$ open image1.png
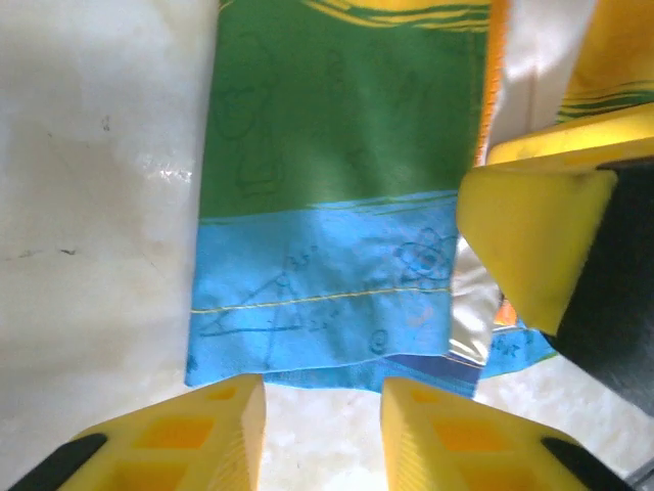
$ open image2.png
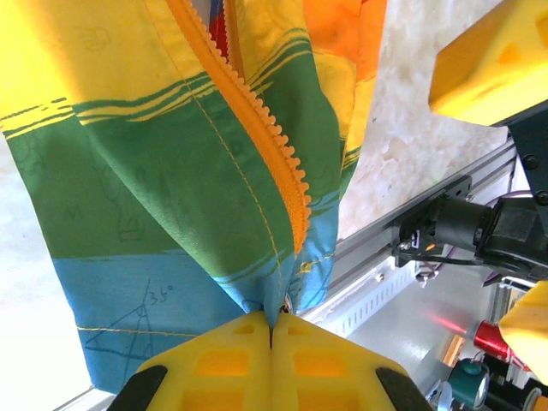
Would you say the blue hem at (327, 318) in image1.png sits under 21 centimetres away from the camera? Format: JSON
{"value": true}
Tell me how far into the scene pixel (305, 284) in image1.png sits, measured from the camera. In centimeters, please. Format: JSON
{"value_cm": 10.9}
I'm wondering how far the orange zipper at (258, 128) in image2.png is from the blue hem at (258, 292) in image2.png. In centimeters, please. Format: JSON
{"value_cm": 4.2}
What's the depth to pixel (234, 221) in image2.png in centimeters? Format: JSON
{"value_cm": 8.5}
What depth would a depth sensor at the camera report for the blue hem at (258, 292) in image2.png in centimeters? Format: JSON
{"value_cm": 8.8}
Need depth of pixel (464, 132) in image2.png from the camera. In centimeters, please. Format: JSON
{"value_cm": 47.3}
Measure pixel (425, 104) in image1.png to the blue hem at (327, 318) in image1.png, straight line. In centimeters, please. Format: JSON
{"value_cm": 6.6}
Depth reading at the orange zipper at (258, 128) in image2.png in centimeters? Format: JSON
{"value_cm": 8.5}
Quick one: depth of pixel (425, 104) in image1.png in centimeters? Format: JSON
{"value_cm": 11.2}
